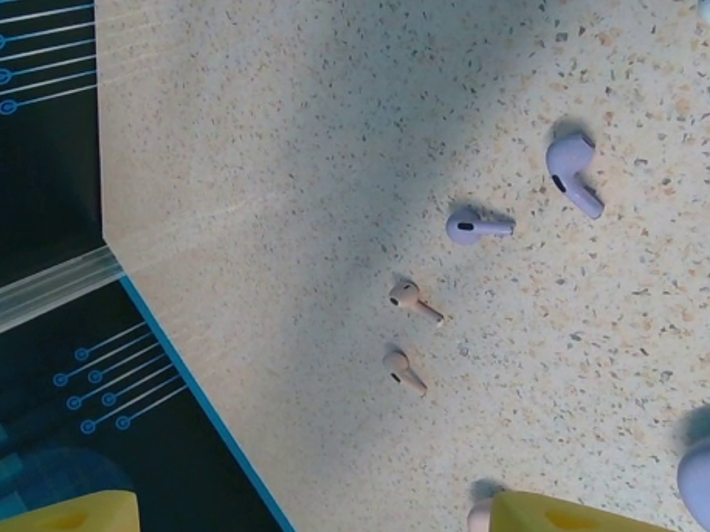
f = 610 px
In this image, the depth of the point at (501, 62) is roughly 0.24 meters.
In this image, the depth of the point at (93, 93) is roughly 0.60 meters.
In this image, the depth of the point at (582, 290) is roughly 0.26 meters.
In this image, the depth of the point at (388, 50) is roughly 0.29 meters.
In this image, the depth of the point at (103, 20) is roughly 0.51 meters.
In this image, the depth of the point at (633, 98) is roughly 0.21 meters.
